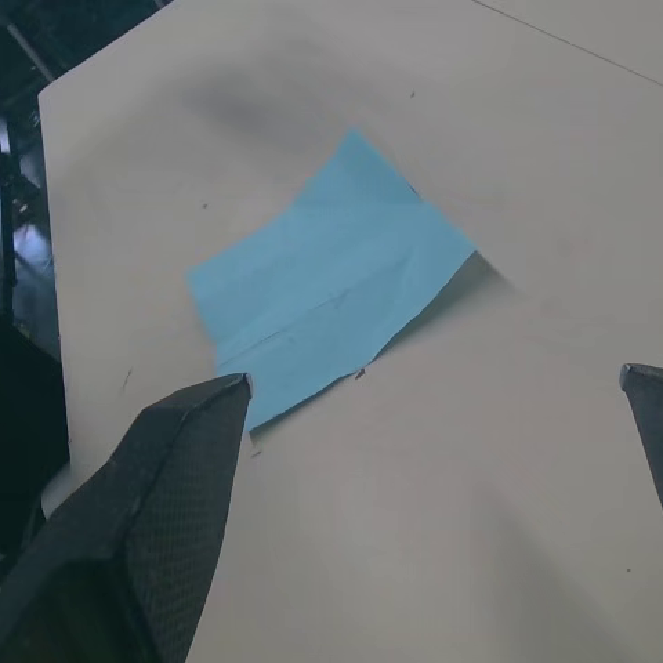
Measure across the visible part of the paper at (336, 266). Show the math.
Actual span: about 14.3 cm
Edges: (217, 370), (418, 197)
Apparent span = sqrt((418 - 217)^2 + (370 - 197)^2) = 265 px
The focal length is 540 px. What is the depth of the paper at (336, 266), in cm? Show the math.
Depth = focal length * actual span / apparent span = 540 * 14.3 / 265 = 29.1 cm
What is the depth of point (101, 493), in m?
0.061
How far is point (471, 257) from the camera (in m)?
0.265
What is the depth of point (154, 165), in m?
0.435
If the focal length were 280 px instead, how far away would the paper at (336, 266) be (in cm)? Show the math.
Depth = focal length * actual span / apparent span = 280 * 14.3 / 265 = 15.1 cm
